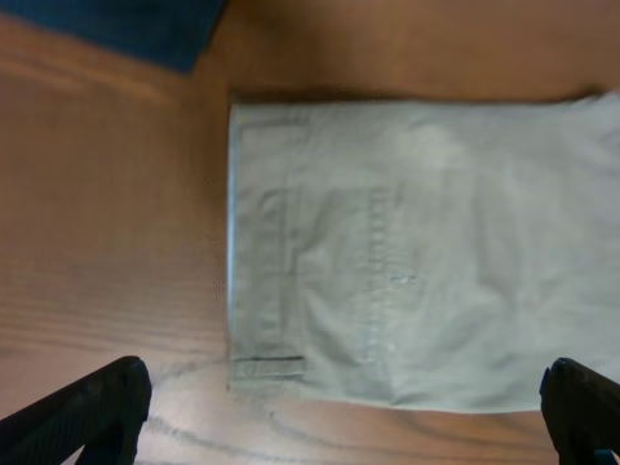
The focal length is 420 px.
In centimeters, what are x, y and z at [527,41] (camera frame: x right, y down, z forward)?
(20.9, -18.3, 38.3)

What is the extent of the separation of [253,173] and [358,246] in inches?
3.94

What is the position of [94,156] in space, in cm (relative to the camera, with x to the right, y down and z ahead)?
(-14.9, -5.3, 30.6)

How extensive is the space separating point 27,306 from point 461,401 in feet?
1.102

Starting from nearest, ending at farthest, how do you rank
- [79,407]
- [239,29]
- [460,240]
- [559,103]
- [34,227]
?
[79,407] < [34,227] < [239,29] < [460,240] < [559,103]

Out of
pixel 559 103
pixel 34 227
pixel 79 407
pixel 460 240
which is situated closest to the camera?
pixel 79 407

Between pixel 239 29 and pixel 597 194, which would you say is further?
pixel 597 194

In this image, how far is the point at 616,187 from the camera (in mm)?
397

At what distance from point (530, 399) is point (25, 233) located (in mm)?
422

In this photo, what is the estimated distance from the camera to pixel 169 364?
309 mm

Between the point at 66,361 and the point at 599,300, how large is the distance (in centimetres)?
45.9

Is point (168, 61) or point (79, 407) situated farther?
point (168, 61)

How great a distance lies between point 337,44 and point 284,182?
125 mm

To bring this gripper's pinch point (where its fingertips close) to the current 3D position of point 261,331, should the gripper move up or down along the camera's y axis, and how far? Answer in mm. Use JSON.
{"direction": "down", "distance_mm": 41}

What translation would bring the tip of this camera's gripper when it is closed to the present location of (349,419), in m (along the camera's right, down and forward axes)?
(0.024, 0.115, 0.237)

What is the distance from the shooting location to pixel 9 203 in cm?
29.5

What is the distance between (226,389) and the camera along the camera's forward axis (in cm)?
31.5

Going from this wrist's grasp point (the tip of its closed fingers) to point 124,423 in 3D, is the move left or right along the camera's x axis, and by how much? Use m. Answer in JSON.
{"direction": "left", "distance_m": 0.045}

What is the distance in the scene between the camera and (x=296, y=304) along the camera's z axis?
0.327m

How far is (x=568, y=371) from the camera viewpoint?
0.271 feet

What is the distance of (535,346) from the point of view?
0.369 metres

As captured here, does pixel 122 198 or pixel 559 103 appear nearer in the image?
pixel 122 198

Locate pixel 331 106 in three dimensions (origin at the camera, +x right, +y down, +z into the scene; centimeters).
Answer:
(1.8, -10.2, 34.1)

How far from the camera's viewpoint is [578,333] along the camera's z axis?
38.0cm

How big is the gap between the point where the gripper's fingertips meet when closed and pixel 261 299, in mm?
232

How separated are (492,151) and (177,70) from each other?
0.272 metres

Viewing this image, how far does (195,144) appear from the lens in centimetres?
31.9
